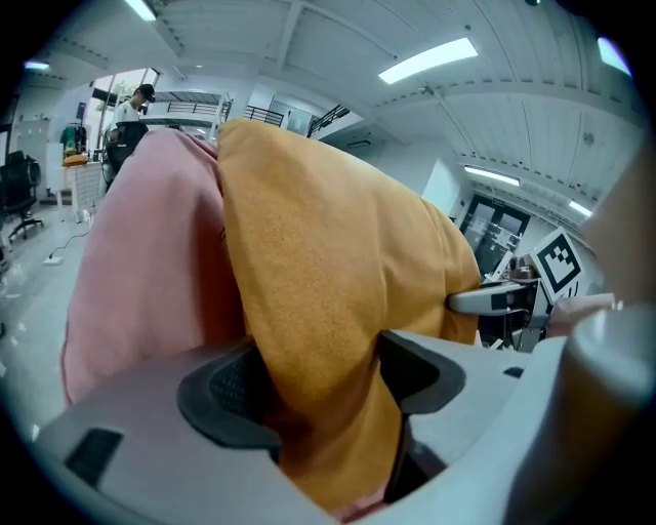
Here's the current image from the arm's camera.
As far as I can tell, point <422, 195> is 2.87 metres from the camera.
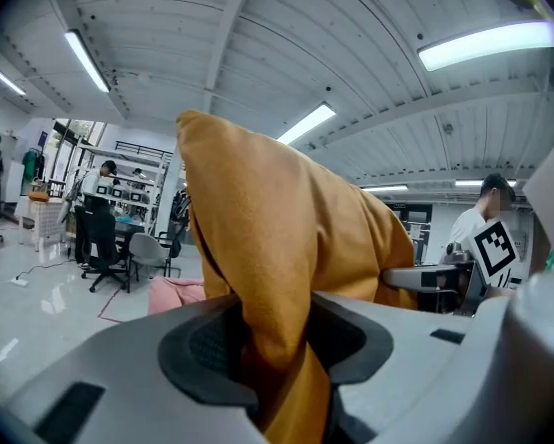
As far as I can tell, point <166, 250> is 1.47 metres from the camera.
